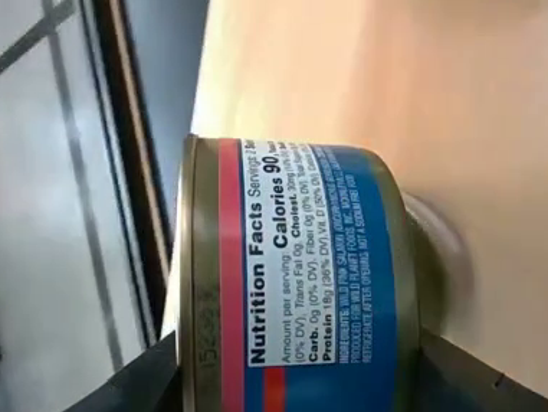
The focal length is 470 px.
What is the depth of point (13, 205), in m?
2.271
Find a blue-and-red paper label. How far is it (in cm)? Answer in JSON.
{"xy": [297, 311], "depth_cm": 8.0}
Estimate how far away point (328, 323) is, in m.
0.081
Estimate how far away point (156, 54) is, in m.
0.326
